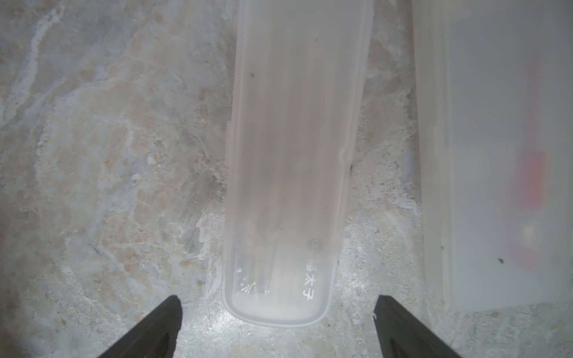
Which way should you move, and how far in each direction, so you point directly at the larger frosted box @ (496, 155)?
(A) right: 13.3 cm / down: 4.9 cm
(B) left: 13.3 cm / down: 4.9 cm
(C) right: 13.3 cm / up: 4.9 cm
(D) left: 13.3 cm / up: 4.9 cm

C

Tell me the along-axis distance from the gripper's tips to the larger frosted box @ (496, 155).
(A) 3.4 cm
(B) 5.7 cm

B

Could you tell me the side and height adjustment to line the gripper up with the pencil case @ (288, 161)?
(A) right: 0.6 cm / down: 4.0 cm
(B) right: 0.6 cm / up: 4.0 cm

B

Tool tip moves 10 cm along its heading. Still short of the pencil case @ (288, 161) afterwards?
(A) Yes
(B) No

B

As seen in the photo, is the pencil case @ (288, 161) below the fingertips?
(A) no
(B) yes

A

